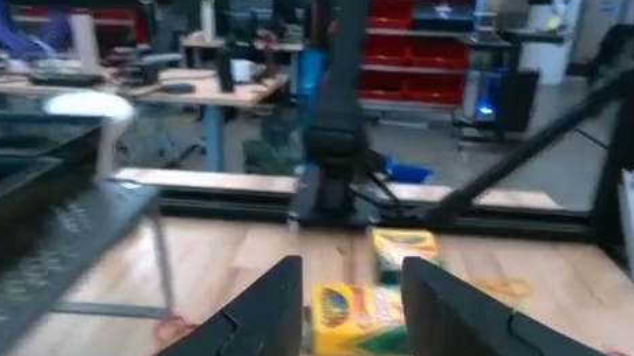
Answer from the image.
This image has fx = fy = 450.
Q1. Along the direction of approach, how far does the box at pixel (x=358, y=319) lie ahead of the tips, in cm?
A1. About 24.1 centimetres.

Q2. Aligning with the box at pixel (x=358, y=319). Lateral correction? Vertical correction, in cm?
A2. 2.8 centimetres right; 17.9 centimetres down.

